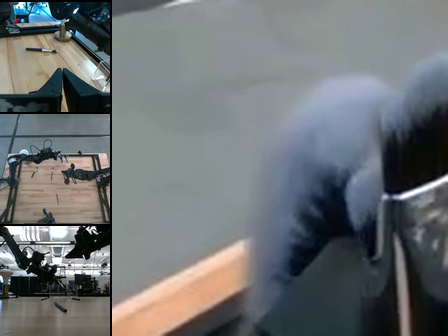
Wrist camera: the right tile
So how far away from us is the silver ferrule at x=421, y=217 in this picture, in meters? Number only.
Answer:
0.10
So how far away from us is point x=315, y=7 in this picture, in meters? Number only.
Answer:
2.09
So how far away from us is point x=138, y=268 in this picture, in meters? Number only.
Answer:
1.29
